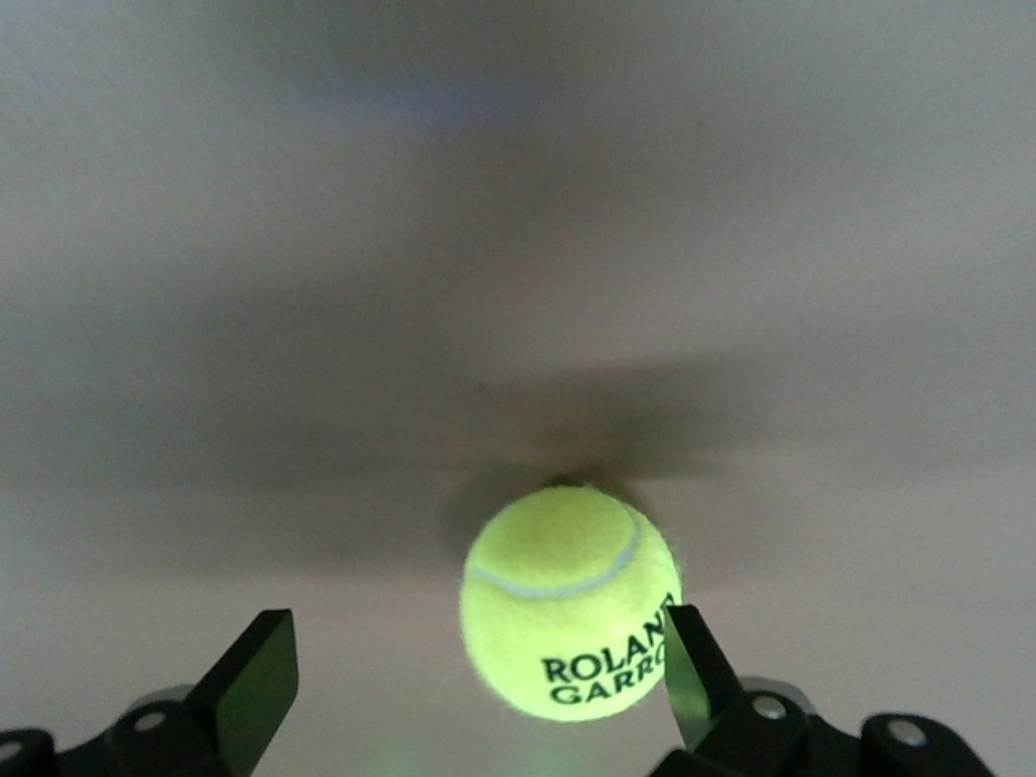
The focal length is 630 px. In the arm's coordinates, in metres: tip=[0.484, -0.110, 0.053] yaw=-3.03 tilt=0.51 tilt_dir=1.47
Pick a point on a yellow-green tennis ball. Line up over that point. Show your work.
Yellow-green tennis ball: pixel (570, 586)
Going straight down, the gripper lands at: (480, 619)
Offset right in the picture ≈ 0.024 m
Offset up in the picture ≈ 0.015 m
Picture right, in the arm's axes = (cos(yaw), sin(yaw)) = (cos(-3.03), sin(-3.03)) = (-0.994, -0.111)
Picture up, in the arm's axes = (-sin(yaw), cos(yaw)) = (0.111, -0.994)
Move = offset right · picture right + offset up · picture up = 0.024 · (-0.994, -0.111) + 0.015 · (0.111, -0.994) = (-0.022, -0.018) m
Target = tip + move = (0.484, -0.110) + (-0.022, -0.018) = (0.462, -0.128) m
Distance to move = √((-0.022)² + (-0.018)²) = 0.028 m
Lined up already (within 0.02 m)? 0.028 ≥ 0.02, so no
